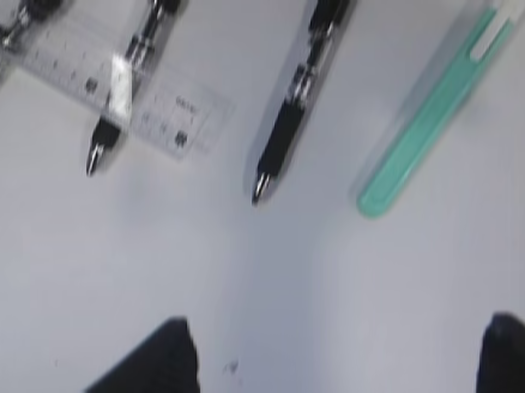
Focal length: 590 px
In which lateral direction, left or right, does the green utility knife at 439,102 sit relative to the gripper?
Right, judging by the image.
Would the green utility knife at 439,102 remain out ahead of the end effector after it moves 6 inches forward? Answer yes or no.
yes
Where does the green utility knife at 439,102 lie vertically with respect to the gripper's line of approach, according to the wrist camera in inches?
0.1 inches up.
